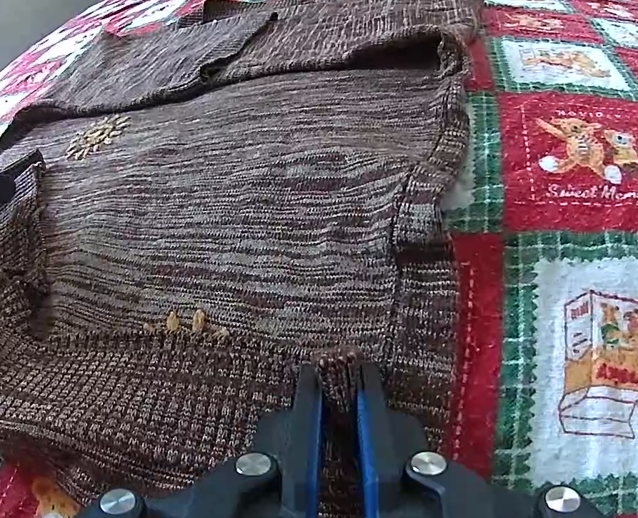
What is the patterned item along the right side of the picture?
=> It is a red, green and white bed cover with patchwork-style squares and teddy bear pictures.
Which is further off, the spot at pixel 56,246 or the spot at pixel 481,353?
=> spot at pixel 56,246
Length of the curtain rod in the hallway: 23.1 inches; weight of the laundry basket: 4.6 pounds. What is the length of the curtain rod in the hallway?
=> 23.1 inches
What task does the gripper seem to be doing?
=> It seems to be folding a knitted garment laid out on a bed.
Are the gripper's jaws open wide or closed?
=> Nearly closed, pinching fabric
